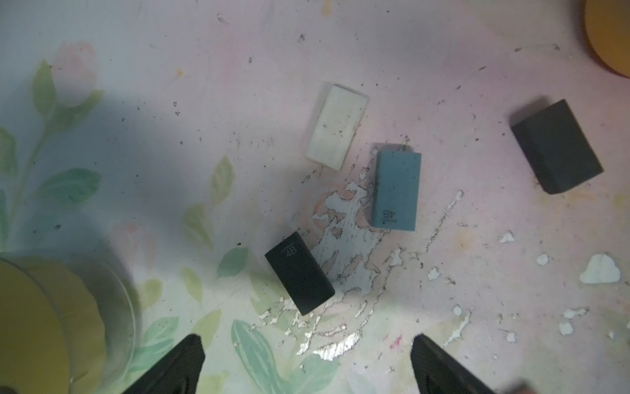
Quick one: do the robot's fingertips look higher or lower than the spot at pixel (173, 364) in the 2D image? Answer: higher
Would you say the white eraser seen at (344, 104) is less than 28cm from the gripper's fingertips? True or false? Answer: true
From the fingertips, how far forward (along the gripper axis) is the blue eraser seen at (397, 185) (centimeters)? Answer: approximately 6.0cm
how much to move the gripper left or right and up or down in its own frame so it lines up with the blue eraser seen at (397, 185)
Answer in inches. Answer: right by 2.0in, then up by 1.5in
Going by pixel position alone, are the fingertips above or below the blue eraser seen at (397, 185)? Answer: below
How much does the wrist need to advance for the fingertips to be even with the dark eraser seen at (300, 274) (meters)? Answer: approximately 0.042m
